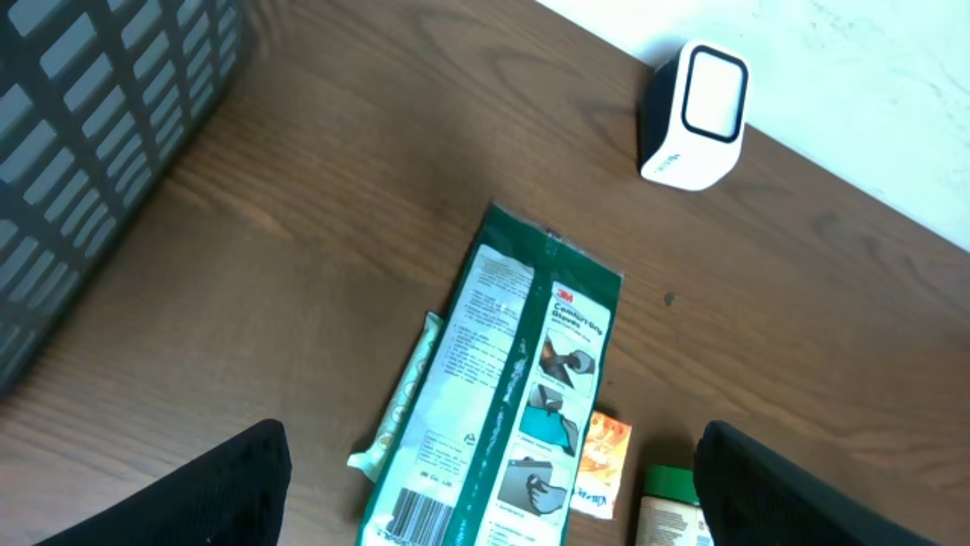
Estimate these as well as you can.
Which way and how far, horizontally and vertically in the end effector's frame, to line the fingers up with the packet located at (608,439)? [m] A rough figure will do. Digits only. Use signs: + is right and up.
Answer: 0.10, -0.22
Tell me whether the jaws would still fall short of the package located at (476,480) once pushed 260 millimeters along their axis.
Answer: no
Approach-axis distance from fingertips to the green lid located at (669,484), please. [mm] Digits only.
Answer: 199
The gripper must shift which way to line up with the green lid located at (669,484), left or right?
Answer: right
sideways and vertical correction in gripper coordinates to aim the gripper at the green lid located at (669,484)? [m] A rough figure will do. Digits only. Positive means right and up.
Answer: 0.14, -0.24
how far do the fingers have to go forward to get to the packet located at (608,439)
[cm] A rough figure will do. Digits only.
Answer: 22
